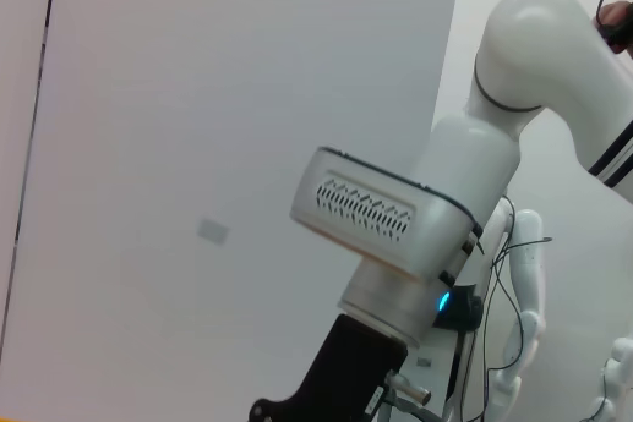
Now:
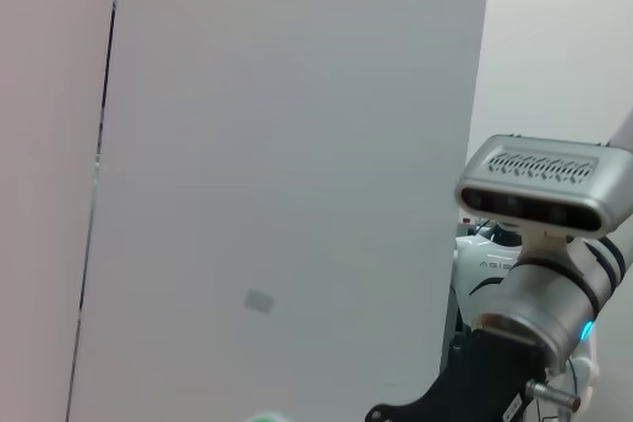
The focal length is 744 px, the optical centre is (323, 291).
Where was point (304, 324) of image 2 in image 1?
[259, 257]
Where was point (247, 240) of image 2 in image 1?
[203, 164]
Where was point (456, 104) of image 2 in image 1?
[431, 31]
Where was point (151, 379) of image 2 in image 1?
[93, 307]
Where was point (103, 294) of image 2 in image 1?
[44, 213]
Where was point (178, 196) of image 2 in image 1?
[129, 111]
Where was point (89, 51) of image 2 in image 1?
out of view
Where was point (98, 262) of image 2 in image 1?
[39, 178]
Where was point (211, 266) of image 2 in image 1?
[162, 189]
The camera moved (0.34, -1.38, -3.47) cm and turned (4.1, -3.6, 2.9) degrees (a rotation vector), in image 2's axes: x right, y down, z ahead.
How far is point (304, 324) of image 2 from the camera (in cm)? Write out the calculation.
In image 1: (259, 257)
Lens distortion: small
Without the rotation = (259, 257) rotated by (-4.1, 3.6, -2.9) degrees = (306, 312)
Disparity in y = 312 - 324 = -12 px
Pixels from centre = 312 - 291 = 21 px
Depth = (focal length * move down - pixels from centre * move ahead) / disparity = (744 * (-1.38) - 21 * (-3.47)) / (-12) = (-1026.72 - (-72.87)) / (-12) = -953.85 / (-12) = 79.5 cm
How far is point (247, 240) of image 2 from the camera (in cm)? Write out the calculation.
In image 1: (203, 164)
Lens distortion: small
Without the rotation = (203, 164) rotated by (-4.1, 3.6, -2.9) degrees = (247, 224)
Disparity in y = 224 - 240 = -16 px
Pixels from centre = 224 - 291 = -67 px
Depth = (focal length * move down - pixels from centre * move ahead) / disparity = (744 * (-1.38) - (-67) * (-3.47)) / (-16) = (-1026.72 - 232.49) / (-16) = -1259.21 / (-16) = 78.7 cm
